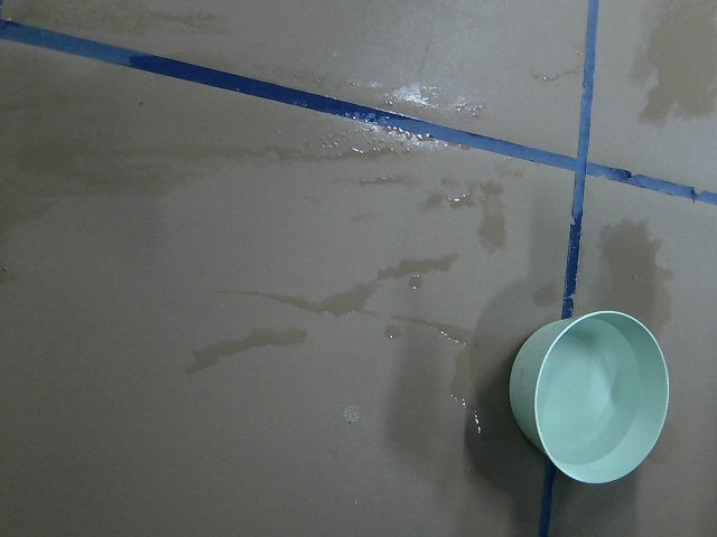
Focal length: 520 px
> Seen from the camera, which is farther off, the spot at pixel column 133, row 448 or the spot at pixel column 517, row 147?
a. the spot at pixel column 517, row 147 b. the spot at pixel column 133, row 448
a
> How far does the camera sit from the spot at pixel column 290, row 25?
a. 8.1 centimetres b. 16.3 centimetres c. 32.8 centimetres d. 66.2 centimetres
c
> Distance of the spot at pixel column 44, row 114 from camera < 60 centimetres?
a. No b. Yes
b
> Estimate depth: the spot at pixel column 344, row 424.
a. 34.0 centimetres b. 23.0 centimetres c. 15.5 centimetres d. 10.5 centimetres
a
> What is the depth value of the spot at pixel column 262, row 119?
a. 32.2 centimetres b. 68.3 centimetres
a
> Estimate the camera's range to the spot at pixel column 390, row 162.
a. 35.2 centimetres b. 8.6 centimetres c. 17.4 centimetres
a
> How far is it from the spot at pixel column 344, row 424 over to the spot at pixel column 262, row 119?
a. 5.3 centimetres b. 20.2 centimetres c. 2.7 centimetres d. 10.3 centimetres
b
